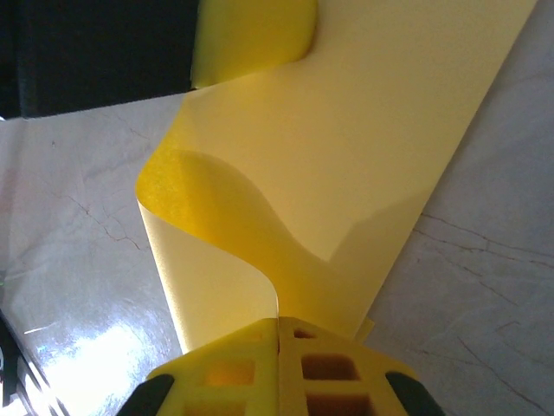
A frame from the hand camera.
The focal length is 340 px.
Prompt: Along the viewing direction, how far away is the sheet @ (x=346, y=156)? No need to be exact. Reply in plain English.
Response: The sheet @ (x=346, y=156) has a depth from the camera of 4 inches.

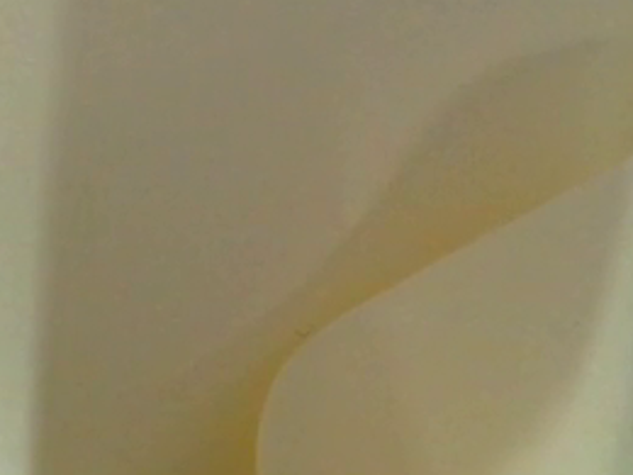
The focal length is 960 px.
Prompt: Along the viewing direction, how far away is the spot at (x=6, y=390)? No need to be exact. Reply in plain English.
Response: The spot at (x=6, y=390) has a depth from the camera of 3 inches.

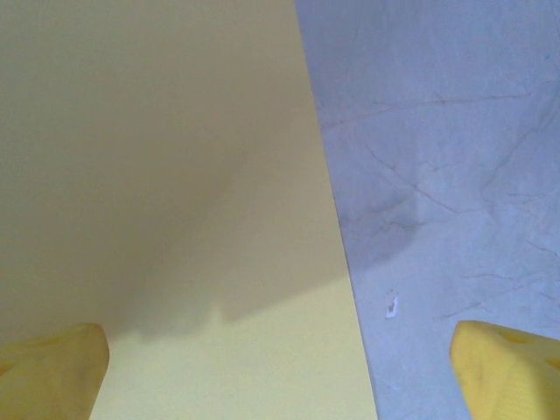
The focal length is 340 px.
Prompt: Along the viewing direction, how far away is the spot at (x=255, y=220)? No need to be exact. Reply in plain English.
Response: The spot at (x=255, y=220) has a depth from the camera of 5 inches.

